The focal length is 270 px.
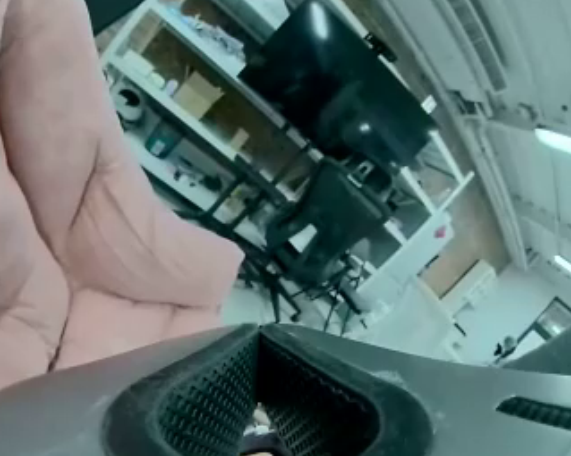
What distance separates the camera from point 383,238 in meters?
3.02

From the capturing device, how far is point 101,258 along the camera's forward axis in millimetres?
392

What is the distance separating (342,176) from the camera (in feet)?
4.98

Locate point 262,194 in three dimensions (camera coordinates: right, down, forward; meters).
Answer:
(-0.165, -0.243, 1.929)

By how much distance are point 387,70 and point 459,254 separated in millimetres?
3793

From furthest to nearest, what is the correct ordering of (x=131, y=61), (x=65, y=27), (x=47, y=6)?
1. (x=131, y=61)
2. (x=65, y=27)
3. (x=47, y=6)

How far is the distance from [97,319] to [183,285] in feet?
0.58

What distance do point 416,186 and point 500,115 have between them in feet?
4.86

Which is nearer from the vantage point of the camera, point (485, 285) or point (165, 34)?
point (165, 34)

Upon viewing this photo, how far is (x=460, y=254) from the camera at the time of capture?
4274mm

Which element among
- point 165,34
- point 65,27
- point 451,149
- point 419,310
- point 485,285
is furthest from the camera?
point 485,285

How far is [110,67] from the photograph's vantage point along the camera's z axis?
5.516ft

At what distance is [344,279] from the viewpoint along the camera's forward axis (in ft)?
7.79

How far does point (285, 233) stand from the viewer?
5.485ft

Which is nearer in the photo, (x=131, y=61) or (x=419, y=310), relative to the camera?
(x=419, y=310)

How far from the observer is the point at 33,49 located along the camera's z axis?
0.614 ft

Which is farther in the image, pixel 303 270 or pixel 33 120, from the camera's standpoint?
pixel 303 270

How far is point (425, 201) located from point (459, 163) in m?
1.37

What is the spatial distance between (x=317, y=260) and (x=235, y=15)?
80.72 inches

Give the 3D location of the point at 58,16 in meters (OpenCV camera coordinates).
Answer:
(-0.265, -0.245, 0.195)

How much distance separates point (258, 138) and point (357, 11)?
158.1 cm

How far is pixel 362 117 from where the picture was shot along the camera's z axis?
168.6 centimetres

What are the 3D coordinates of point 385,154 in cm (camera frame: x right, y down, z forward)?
(70.1, -49.4, 179.8)
